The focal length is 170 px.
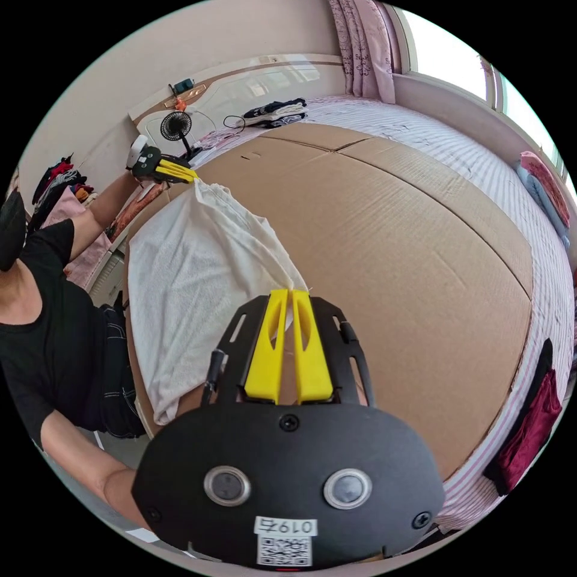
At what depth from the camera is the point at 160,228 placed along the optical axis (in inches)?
20.36

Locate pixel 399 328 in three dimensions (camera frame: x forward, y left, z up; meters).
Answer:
(0.255, -0.189, -0.057)

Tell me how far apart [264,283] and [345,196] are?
0.328 m

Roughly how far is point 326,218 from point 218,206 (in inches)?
13.69

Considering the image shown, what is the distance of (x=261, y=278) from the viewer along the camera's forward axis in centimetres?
32.5

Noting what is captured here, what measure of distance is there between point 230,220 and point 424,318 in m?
0.511

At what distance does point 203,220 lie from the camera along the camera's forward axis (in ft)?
1.522

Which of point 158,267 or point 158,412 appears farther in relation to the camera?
point 158,267

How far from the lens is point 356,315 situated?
28.1 centimetres

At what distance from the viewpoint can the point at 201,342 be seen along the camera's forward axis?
0.305 meters

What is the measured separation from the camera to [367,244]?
33.2cm

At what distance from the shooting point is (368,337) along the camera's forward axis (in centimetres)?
26.2

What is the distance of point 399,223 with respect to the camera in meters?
0.338

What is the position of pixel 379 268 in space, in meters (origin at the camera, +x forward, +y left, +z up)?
(0.305, -0.174, 0.052)

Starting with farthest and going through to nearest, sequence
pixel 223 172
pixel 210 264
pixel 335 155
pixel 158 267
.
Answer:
pixel 223 172 > pixel 335 155 > pixel 158 267 > pixel 210 264

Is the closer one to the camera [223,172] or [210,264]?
[210,264]

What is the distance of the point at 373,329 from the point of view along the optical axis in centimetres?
26.6

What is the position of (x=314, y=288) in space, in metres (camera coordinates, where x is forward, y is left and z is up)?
(0.316, -0.044, 0.013)

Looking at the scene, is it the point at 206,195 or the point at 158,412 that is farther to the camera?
the point at 206,195

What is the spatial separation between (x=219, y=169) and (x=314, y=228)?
2.293ft

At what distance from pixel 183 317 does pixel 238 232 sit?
0.243 m

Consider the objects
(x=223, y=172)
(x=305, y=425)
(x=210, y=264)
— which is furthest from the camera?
(x=223, y=172)

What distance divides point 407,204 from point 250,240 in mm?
425
